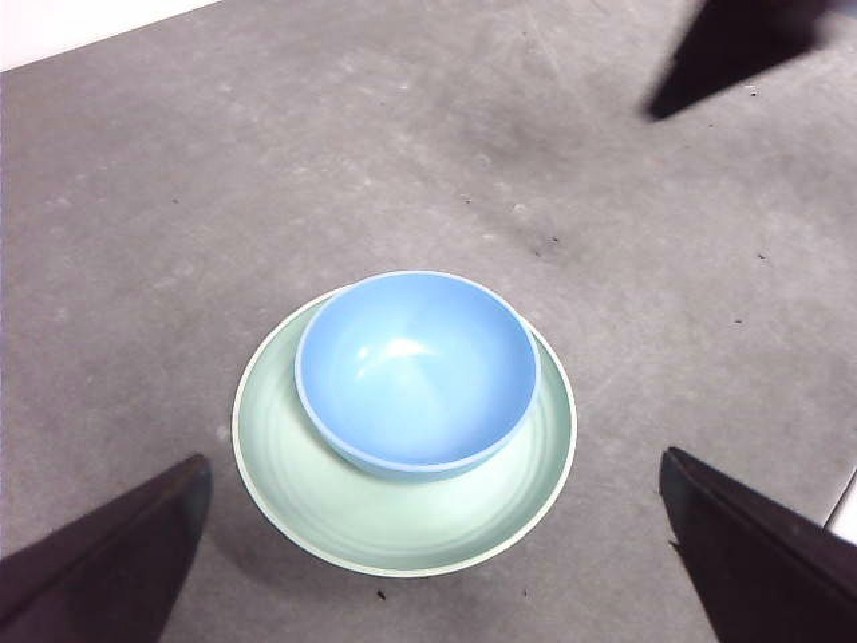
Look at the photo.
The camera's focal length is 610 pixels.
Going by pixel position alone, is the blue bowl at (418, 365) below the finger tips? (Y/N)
N
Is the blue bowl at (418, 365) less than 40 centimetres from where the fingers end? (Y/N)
Y
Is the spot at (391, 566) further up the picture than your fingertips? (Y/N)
N
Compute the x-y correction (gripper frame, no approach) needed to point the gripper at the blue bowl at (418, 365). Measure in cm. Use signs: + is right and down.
-1.4, 9.5
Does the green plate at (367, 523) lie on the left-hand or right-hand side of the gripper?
left
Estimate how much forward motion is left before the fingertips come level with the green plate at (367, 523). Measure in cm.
16.0
